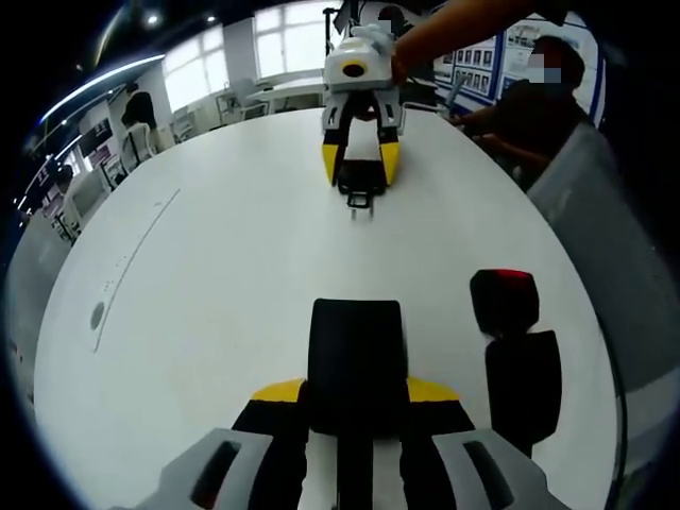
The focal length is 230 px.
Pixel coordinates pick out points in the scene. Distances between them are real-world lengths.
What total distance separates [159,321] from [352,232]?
0.20 metres

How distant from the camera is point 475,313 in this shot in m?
0.14

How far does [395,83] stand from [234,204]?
0.25 metres

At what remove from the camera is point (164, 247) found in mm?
202

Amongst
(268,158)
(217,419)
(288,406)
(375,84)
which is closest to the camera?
(288,406)

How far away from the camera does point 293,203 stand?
0.749 ft

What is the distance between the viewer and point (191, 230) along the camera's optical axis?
215 millimetres

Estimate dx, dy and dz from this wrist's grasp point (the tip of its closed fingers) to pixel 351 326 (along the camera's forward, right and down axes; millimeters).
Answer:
(-7, -3, -32)

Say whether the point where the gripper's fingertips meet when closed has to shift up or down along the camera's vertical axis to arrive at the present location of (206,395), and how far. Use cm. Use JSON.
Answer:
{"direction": "down", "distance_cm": 2.5}

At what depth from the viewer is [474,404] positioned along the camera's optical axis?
0.356ft

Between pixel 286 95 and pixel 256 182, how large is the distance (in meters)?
1.77

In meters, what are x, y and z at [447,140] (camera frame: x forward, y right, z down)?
(0.357, 0.192, -0.260)

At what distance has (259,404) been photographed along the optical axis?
0.245 ft

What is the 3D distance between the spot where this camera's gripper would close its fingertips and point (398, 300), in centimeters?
6.5

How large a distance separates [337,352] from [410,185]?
0.22m

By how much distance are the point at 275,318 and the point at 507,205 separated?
0.29 meters

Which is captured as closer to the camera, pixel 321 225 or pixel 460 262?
pixel 460 262

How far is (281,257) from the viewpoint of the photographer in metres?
0.18

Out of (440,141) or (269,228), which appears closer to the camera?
(269,228)

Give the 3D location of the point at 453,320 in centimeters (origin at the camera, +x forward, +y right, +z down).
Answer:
(14.5, 7.3, 3.3)

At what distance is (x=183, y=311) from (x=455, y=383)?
0.21 m

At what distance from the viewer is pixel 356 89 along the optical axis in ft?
0.67

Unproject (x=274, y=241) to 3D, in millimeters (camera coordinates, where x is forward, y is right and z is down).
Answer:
(195, -69, -28)

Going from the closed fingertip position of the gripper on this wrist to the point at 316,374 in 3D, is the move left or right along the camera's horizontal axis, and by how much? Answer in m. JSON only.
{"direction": "left", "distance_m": 0.019}

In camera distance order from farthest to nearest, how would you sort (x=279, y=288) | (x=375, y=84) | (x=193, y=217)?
(x=193, y=217) → (x=375, y=84) → (x=279, y=288)

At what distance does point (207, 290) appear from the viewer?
0.17 metres

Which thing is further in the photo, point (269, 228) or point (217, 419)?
point (269, 228)
